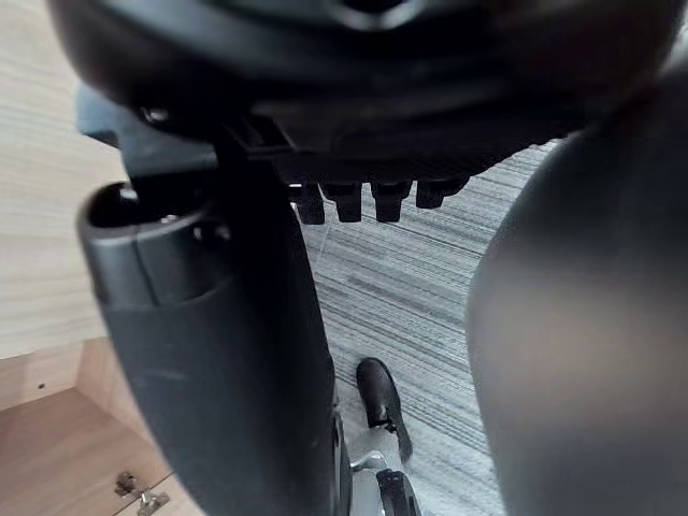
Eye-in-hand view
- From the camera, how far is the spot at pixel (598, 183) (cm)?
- 6.5 cm.
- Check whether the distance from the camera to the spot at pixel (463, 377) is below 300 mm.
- No.
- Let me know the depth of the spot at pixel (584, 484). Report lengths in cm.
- 8.6 cm.
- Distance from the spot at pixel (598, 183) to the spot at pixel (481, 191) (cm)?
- 50.2 cm.
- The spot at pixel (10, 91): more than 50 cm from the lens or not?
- No.
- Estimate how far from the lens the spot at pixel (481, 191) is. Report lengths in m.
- 0.530 m.
